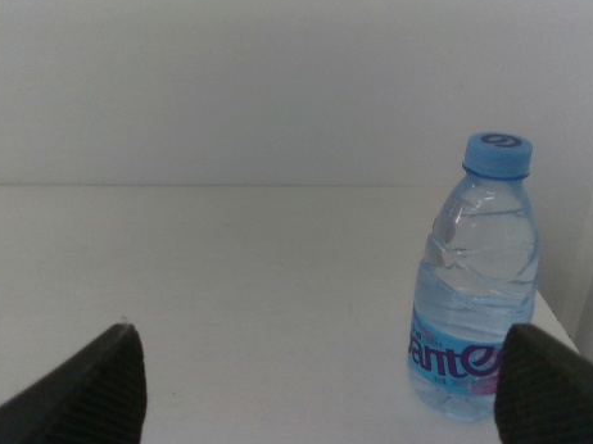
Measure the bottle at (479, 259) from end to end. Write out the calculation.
True size ~ 16.3 cm
Endpoints: (456, 418), (499, 133)
Apparent size = sqrt((499 - 456)**2 + (418 - 133)**2) = 288 px
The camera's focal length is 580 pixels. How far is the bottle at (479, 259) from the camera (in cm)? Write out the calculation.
Depth = focal length * true size / apparent size = 580 * 16.3 / 288 = 32.8 cm
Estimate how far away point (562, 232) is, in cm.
66.5
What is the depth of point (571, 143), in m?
0.616
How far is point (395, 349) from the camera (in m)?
0.394
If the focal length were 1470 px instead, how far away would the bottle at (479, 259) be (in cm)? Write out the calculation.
Depth = focal length * true size / apparent size = 1470 * 16.3 / 288 = 83.2 cm
